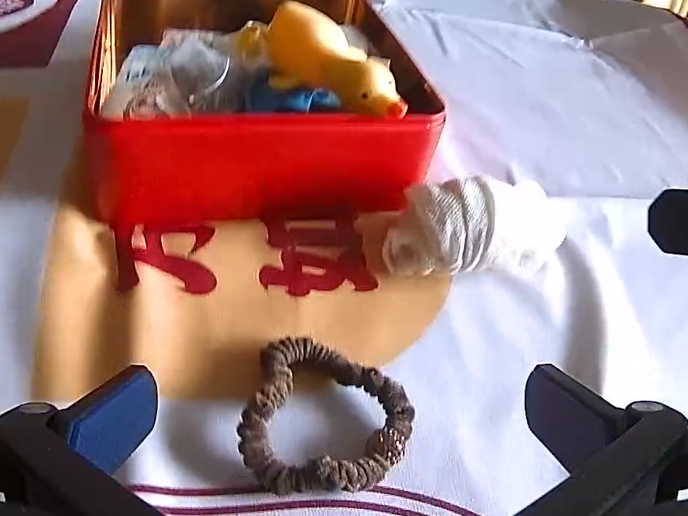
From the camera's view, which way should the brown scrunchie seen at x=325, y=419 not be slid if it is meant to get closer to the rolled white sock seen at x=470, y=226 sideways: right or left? left
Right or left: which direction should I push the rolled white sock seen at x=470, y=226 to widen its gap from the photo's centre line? right
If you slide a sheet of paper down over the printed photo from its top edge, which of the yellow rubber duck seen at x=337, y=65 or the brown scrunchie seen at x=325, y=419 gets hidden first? the yellow rubber duck
